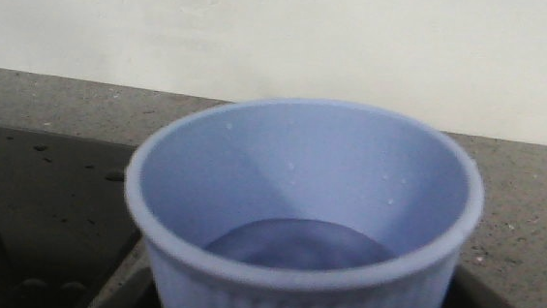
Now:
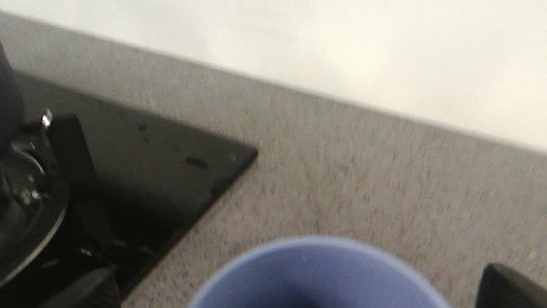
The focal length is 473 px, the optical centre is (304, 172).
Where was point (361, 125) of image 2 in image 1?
hidden
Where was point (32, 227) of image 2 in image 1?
out of view
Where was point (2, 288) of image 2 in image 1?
out of view
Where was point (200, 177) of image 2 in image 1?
hidden
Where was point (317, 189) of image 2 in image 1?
hidden
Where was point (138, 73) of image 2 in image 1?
[22, 94]
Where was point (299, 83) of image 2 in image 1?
[220, 95]
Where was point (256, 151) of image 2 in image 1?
hidden
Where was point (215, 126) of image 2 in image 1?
[132, 142]
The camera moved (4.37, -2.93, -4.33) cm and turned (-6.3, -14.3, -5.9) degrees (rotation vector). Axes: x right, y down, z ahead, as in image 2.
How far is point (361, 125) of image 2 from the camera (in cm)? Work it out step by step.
In image 1: hidden, so can't triangulate
Depth ~ 40.1 cm
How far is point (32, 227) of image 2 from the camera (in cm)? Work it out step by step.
In image 1: out of view, so can't triangulate
Depth ~ 29.4 cm
